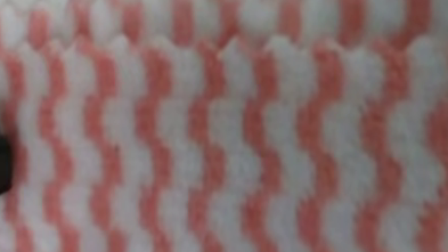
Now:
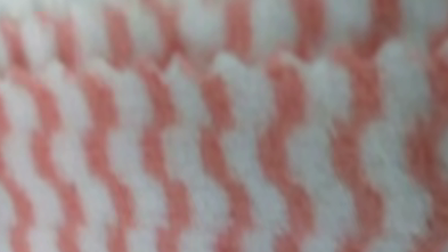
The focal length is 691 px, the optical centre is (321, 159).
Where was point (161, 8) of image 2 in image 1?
[224, 2]
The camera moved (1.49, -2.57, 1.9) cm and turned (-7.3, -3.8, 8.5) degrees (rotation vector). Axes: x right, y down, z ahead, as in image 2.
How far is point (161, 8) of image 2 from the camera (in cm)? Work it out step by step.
Match in image 1: (224, 2)
Lens distortion: small
Without the rotation = (224, 2) rotated by (7.3, 3.8, -8.5) degrees = (238, -78)
Disparity in y = -78 - 8 = -86 px
Pixels from centre = -78 - 159 = -237 px
Depth = (focal length · move down - pixels from centre · move ahead) / disparity = (691 · (-2.57) - (-237) · 1.9) / (-86) = (-1775.87 - (-450.3)) / (-86) = -1325.57 / (-86) = 15.4 cm
